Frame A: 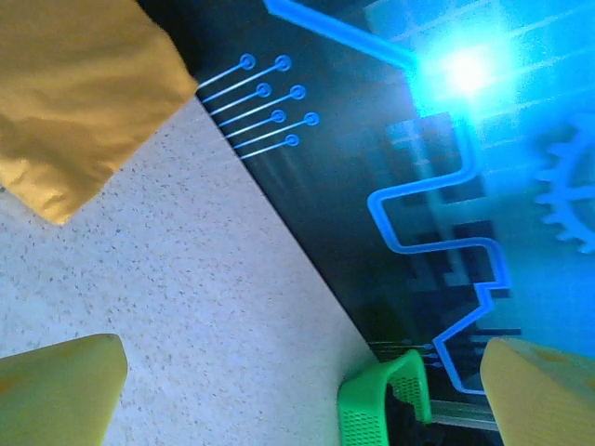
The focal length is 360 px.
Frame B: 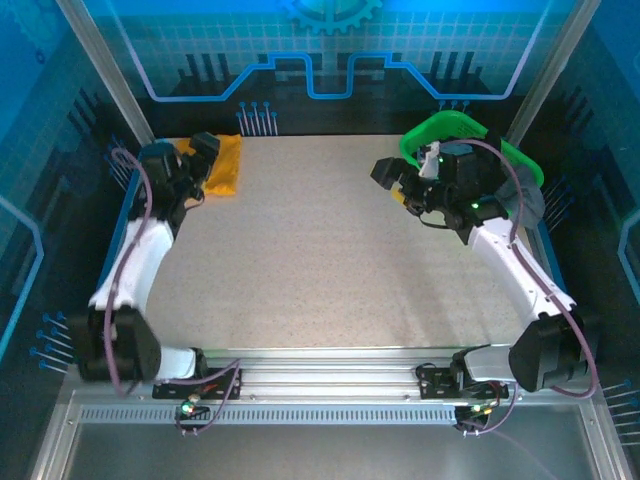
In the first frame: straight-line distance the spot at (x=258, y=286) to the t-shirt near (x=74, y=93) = 31.6 cm
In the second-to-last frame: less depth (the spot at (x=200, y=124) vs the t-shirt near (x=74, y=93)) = The t-shirt near (x=74, y=93)
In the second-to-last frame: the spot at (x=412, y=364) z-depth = 73.6 cm
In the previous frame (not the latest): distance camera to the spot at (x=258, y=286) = 50.5 cm
